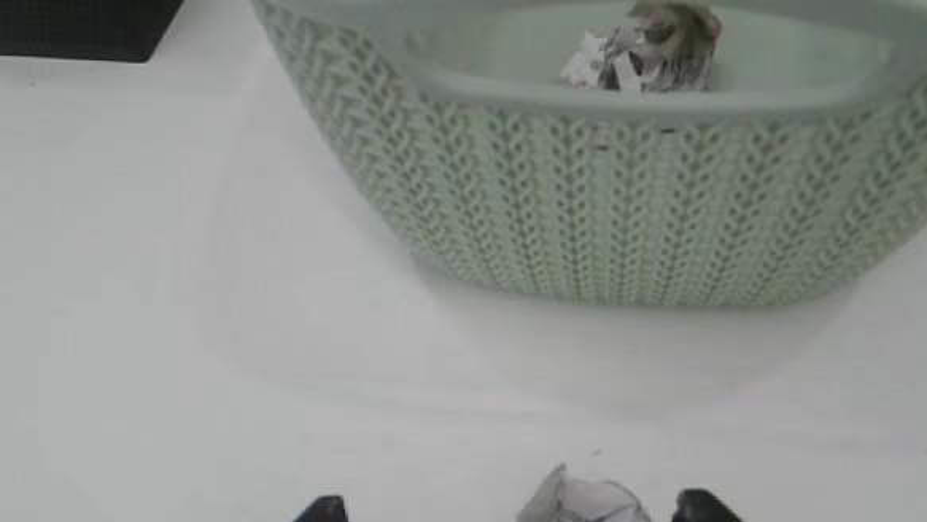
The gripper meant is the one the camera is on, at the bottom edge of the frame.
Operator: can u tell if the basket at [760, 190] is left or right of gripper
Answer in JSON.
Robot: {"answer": "right"}
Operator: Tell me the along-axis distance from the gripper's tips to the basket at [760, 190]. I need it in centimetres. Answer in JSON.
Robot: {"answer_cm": 3.4}
